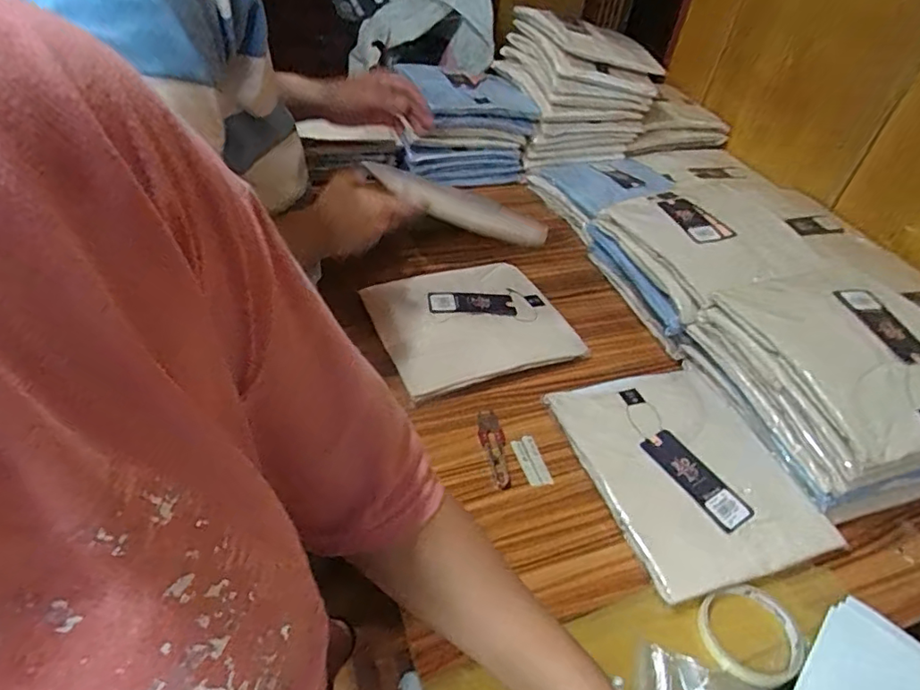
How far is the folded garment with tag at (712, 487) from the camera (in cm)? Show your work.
Endpoints: (544, 397), (846, 543)
True span ≈ 36.4 cm
Span in the image = √((846 - 544)² + (543 - 397)²) = 335 px
Focal length ≈ 560 px
Depth = focal length · true span / span in the image = 560 · 36.4 / 335 = 60.8 cm
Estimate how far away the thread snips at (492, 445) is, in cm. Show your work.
Endpoints: (481, 412), (510, 487)
True span ≈ 8.8 cm
Span in the image = √((510 - 481)² + (487 - 412)²) = 80 px
Depth = focal length · true span / span in the image = 560 · 8.8 / 80 = 61.6 cm
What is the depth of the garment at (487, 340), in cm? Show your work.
Endpoints: (359, 292), (588, 350)
True span ≈ 31.9 cm
Span in the image = √((588 - 359)² + (350 - 292)²) = 236 px
Depth = focal length · true span / span in the image = 560 · 31.9 / 236 = 75.7 cm
